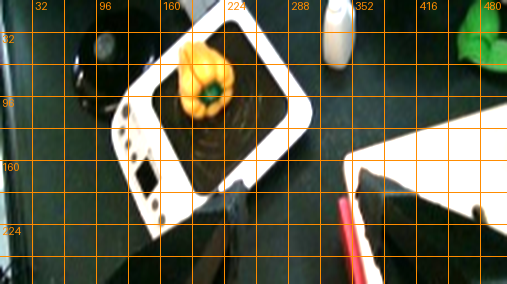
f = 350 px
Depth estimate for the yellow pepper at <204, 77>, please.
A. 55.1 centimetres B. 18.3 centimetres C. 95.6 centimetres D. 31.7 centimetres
D.

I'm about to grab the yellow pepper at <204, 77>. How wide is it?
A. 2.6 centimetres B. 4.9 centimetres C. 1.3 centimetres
B.

